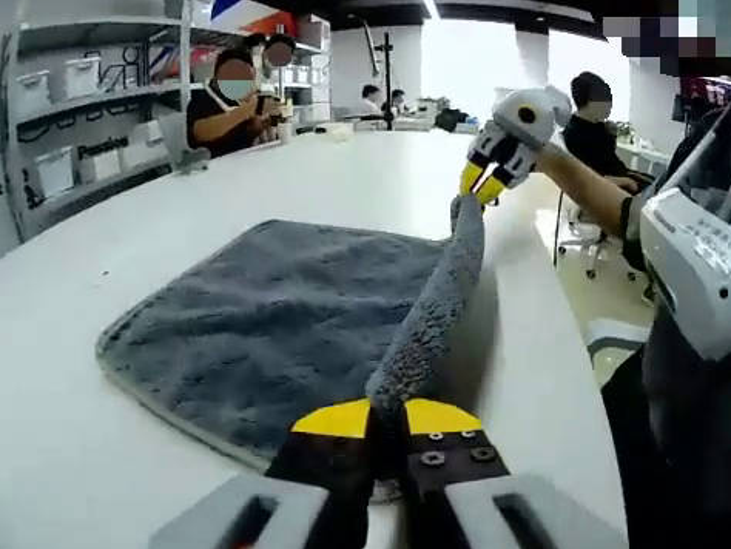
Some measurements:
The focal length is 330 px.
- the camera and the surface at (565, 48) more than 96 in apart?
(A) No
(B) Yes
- (B) Yes
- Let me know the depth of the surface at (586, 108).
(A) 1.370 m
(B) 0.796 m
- (A) 1.370 m
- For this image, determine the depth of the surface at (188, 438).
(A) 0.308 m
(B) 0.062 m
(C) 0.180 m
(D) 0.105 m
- (C) 0.180 m
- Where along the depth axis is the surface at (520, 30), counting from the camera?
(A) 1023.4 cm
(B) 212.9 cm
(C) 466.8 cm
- (C) 466.8 cm
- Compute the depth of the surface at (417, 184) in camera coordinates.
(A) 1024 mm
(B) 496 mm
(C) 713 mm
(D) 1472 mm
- (C) 713 mm
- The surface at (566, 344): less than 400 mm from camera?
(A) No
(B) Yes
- (B) Yes
